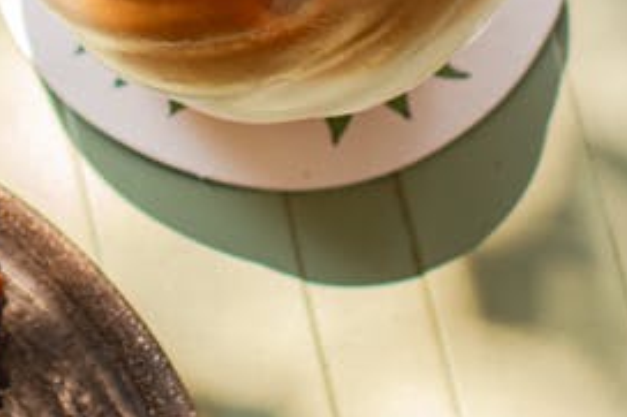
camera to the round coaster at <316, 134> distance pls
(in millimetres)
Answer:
614 millimetres
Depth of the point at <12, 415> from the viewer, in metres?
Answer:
0.595 metres
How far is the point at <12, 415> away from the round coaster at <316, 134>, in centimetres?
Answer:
7.5 centimetres
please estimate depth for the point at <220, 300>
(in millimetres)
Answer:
612 millimetres
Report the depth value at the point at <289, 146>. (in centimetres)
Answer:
61.4 centimetres
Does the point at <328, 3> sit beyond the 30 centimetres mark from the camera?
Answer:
Yes
